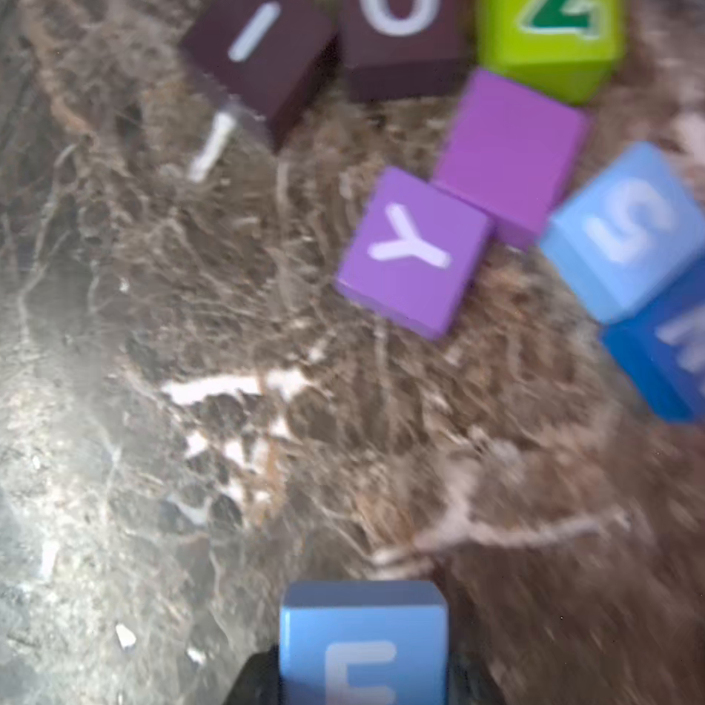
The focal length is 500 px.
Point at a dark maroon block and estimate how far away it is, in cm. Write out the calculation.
Position in the image: (403, 45)
Edges: (340, 23), (459, 12)
Span in pixels = sqrt((459 - 340)^2 + (23 - 12)^2) = 120 px
Physical span ≈ 2.9 cm
Depth = focal length * physical span / span in pixels = 500 * 2.9 / 120 = 12.1 cm
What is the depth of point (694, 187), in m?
0.139
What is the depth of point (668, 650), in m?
0.137
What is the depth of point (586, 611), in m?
0.137
